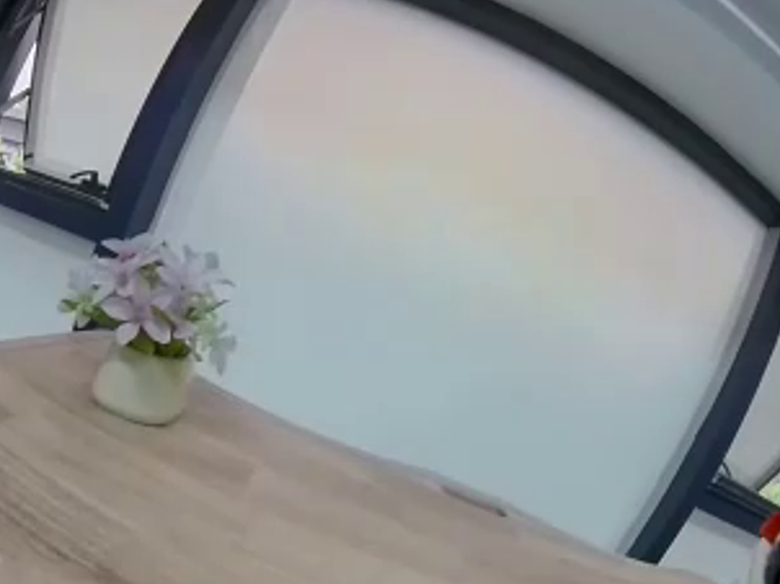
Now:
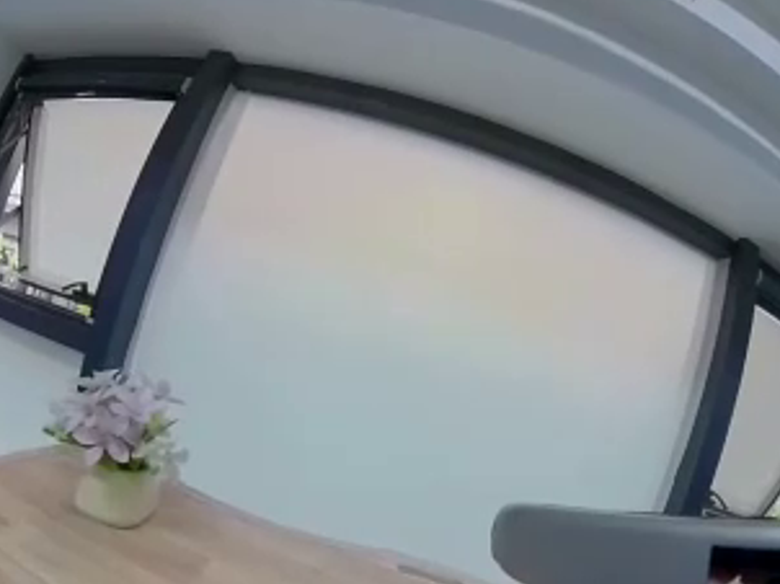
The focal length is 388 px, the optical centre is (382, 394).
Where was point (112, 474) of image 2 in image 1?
[144, 360]
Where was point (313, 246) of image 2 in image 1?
[361, 144]
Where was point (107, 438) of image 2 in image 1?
[144, 312]
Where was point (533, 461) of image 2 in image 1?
[564, 399]
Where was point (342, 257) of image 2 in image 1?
[392, 159]
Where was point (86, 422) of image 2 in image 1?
[119, 292]
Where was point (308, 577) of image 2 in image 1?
[359, 492]
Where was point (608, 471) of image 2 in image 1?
[634, 420]
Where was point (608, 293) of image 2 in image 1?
[660, 239]
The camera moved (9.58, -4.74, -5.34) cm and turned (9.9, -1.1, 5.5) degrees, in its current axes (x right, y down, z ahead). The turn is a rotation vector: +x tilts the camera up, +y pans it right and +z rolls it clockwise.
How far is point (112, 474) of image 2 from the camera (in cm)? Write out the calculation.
Same point in image 1: (144, 360)
Lens distortion: too large to triangulate
Depth by eye ~ 41.7 cm
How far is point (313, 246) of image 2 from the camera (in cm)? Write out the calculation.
Same point in image 1: (361, 144)
Lens distortion: too large to triangulate
Depth by eye ~ 95.7 cm
